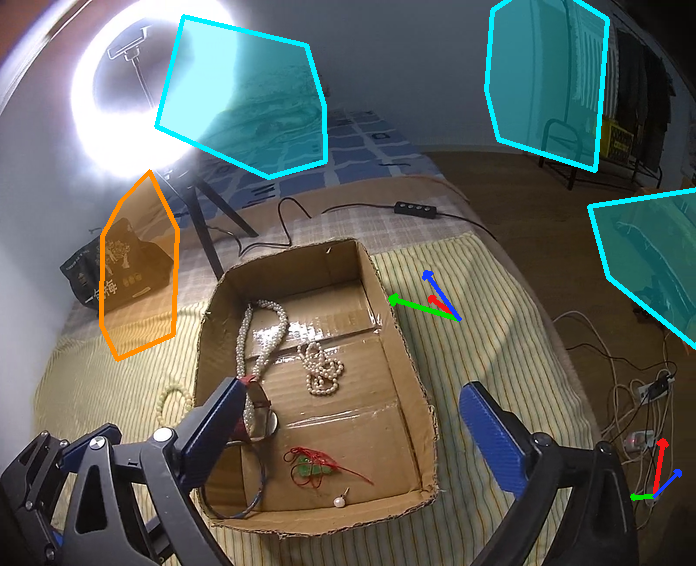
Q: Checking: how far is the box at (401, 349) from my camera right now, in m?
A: 0.204
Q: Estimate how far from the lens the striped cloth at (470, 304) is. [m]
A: 0.279
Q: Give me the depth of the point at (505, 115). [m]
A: 1.234
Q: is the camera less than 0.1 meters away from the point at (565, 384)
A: No.
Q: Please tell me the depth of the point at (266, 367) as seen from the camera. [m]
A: 0.265
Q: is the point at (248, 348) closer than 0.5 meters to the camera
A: Yes.
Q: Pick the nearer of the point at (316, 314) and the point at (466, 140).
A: point at (316, 314)
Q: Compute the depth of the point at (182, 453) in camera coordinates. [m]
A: 0.061
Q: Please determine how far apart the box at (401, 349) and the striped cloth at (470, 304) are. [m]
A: 0.125
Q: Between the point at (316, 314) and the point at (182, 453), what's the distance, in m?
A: 0.242
